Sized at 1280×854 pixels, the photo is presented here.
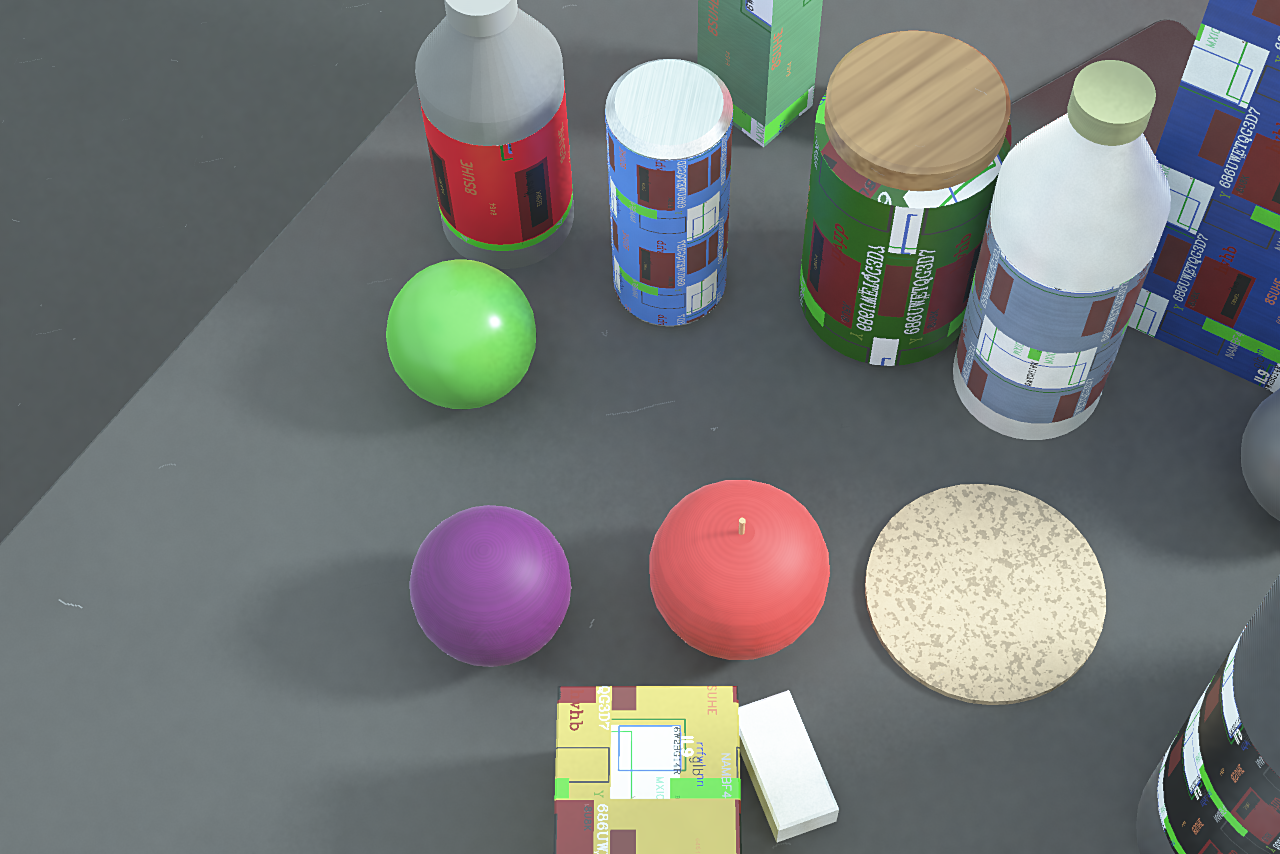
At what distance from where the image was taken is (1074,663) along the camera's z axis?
0.81m

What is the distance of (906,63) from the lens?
0.78m

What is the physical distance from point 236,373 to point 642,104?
237 millimetres

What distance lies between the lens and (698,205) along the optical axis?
81.5 cm

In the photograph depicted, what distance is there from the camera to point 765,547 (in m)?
0.76

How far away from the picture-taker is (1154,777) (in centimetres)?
75.7

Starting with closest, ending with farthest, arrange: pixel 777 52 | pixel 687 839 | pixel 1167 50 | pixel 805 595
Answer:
pixel 687 839 → pixel 805 595 → pixel 777 52 → pixel 1167 50

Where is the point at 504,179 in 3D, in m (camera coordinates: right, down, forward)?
(-0.060, -0.110, 0.854)

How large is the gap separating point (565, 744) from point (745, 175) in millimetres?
336

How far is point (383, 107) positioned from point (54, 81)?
0.31m

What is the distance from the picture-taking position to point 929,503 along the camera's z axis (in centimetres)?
84.4

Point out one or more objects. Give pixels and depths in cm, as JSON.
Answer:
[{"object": "bottle", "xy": [1063, 259], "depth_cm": 74.4}, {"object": "can", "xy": [669, 189], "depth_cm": 80.1}]

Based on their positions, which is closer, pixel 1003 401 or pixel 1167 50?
pixel 1003 401

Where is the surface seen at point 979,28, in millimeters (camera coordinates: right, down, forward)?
(174, -204, 984)

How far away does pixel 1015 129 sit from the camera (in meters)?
0.94

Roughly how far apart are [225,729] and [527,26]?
32.2 centimetres

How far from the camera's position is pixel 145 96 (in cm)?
176.0
